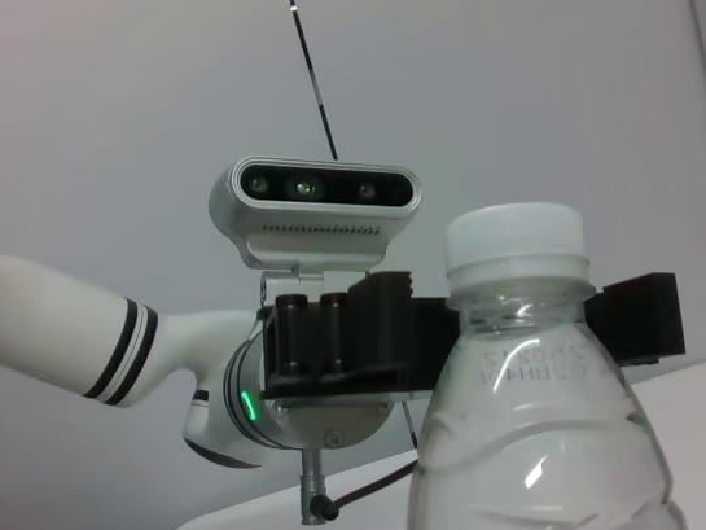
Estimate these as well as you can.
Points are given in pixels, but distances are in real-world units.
Pixel (358, 22) and pixel (180, 287) sit about 30.4 cm from each other.
Pixel (321, 154) is at a depth of 76.5 cm.
Looking through the camera, pixel (180, 287) is about 75.8 cm away.
